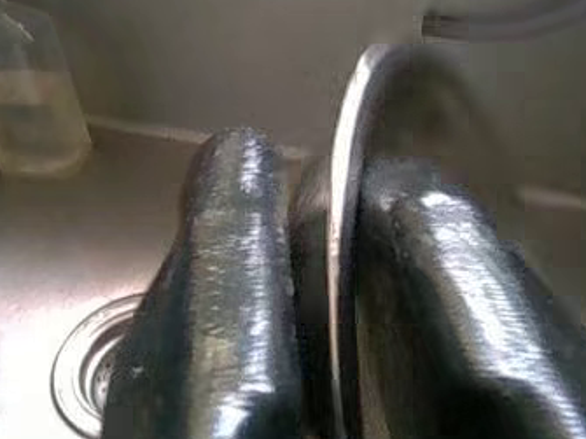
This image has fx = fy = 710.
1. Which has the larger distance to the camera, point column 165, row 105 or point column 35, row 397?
Point column 165, row 105
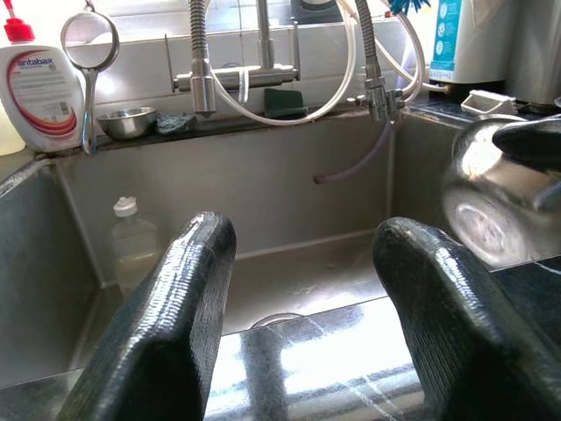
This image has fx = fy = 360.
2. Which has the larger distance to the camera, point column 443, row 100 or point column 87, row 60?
Point column 443, row 100
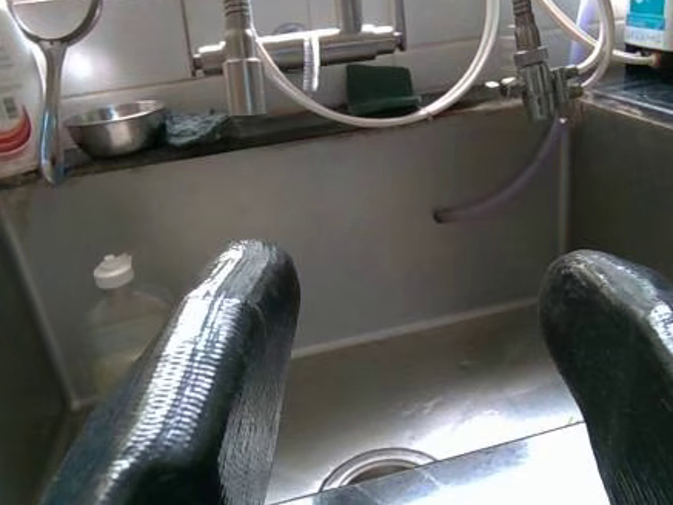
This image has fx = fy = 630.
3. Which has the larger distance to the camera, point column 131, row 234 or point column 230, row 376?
Point column 131, row 234
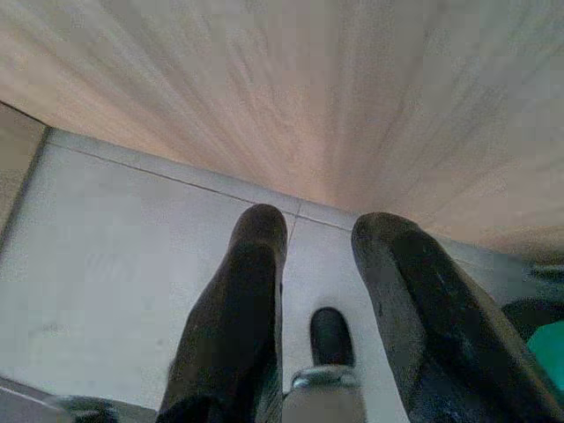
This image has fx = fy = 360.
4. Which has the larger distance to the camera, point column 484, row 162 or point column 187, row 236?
Point column 187, row 236
